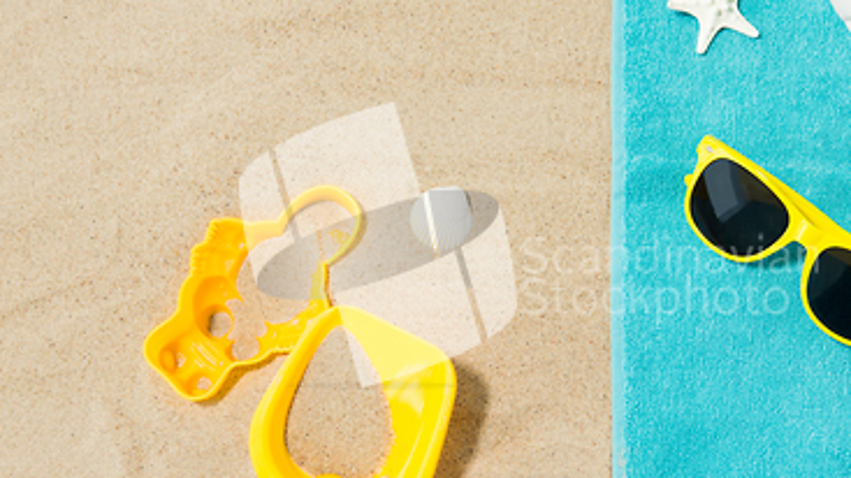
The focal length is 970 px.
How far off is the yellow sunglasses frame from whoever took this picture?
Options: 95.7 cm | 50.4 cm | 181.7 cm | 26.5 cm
50.4 cm

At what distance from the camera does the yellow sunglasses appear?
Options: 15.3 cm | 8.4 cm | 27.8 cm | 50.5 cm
50.5 cm

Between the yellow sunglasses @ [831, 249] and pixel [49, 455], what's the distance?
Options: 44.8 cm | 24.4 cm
44.8 cm

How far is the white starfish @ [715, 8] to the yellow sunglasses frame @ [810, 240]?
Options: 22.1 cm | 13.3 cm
13.3 cm

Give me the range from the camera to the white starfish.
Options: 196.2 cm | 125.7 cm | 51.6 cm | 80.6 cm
51.6 cm

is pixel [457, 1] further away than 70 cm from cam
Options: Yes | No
No

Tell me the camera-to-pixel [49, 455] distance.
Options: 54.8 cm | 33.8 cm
54.8 cm

